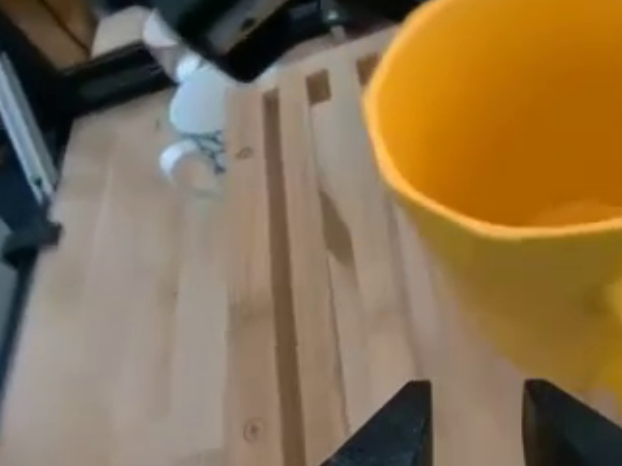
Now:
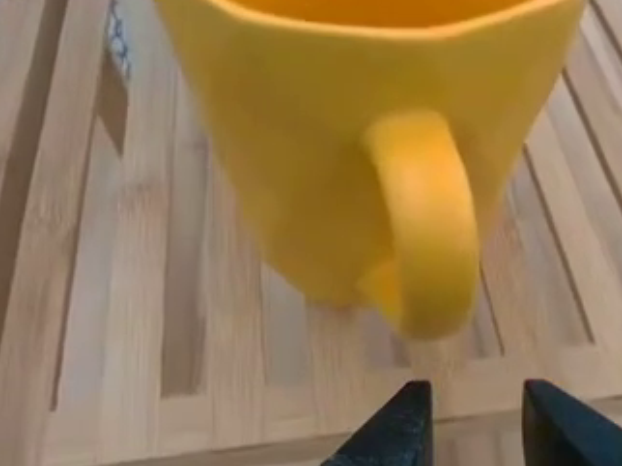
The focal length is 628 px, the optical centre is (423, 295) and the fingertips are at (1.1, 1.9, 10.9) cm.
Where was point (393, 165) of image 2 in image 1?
out of view
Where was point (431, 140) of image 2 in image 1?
out of view
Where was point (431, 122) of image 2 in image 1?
out of view
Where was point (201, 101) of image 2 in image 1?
[453, 278]
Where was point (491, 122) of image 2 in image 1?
out of view
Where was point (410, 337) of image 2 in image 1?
out of view
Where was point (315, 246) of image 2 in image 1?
[557, 358]
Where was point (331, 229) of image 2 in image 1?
[572, 348]
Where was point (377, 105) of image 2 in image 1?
[611, 271]
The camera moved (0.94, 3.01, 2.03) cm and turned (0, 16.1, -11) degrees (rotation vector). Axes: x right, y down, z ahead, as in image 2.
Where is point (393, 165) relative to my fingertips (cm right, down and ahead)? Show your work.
In image 1: out of view, so can't triangulate
Estimated depth ~ 10.2 cm
Right of the camera = (x - centre x) * depth / focal length = (393 - 423) * 10.2 / 628 = -0.5 cm
Down from the camera = (y - centre y) * depth / focal length = (165 - 295) * 10.2 / 628 = -2.1 cm
From the fingertips = (right, down, depth) - fingertips = (-0.5, -2.1, 10.2) - (1.1, 1.9, 10.9) = (-1.6, -4.0, -0.7) cm
Would the fingertips close on that exact spot? no
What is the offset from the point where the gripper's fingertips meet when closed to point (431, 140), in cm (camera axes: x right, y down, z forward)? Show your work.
In image 1: out of view, so can't triangulate
Estimated depth ~ 10.2 cm
Right of the camera = (x - centre x) * depth / focal length = (431 - 423) * 10.2 / 628 = 0.1 cm
Down from the camera = (y - centre y) * depth / focal length = (140 - 295) * 10.2 / 628 = -2.5 cm
From the fingertips = (right, down, depth) - fingertips = (0.1, -2.5, 10.2) - (1.1, 1.9, 10.9) = (-1.0, -4.4, -0.7) cm
Would the fingertips close on that exact spot? no
